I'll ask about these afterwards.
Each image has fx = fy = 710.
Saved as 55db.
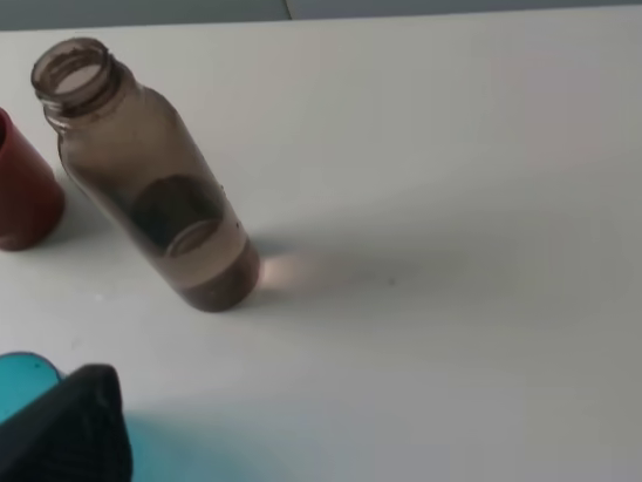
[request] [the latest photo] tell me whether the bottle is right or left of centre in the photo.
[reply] left
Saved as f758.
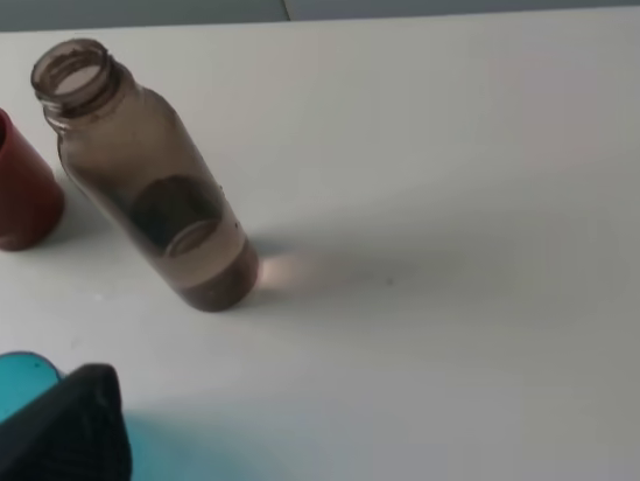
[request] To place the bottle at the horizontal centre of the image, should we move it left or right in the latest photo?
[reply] right
